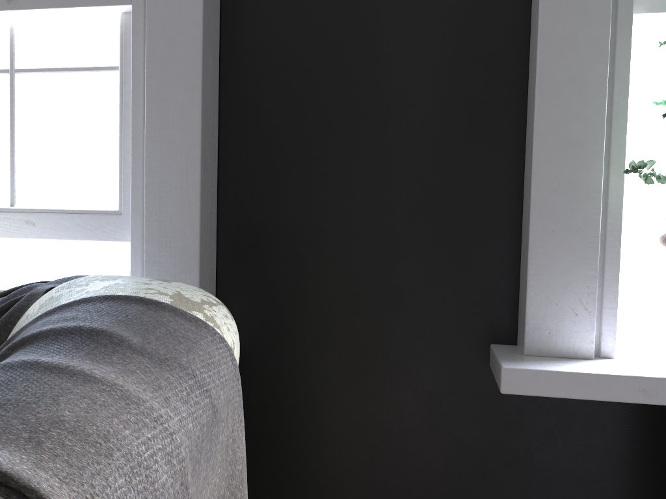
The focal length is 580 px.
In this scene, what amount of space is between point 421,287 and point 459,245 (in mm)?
168

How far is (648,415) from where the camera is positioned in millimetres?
1639

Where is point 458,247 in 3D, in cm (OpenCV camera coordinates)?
(37, -4, 171)

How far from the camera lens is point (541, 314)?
1.54 meters

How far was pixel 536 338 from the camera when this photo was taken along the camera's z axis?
1549mm

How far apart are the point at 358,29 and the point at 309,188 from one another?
0.50 m

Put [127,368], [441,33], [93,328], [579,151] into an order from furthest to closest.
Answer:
1. [441,33]
2. [579,151]
3. [93,328]
4. [127,368]

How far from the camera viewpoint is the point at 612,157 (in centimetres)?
152

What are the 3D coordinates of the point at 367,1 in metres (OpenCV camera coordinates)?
(0.10, -0.78, 1.72)

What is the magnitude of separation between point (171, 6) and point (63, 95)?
1.63 feet

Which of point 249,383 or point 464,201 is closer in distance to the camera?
point 464,201

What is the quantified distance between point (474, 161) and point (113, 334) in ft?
4.13

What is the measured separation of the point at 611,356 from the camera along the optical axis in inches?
60.9

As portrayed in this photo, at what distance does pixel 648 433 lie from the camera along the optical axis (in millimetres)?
1642

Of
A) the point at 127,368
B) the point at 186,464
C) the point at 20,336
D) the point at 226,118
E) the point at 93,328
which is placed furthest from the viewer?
the point at 226,118

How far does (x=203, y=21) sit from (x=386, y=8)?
537 mm

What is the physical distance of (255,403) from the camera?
6.06ft

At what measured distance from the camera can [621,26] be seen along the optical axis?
1.50 metres

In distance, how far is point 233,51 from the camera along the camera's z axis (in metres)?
1.80

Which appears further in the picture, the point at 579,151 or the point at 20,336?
the point at 579,151

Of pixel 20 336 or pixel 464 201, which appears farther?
pixel 464 201

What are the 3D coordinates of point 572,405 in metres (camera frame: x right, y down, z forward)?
(0.69, 0.42, 1.68)

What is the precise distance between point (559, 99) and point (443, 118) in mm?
327
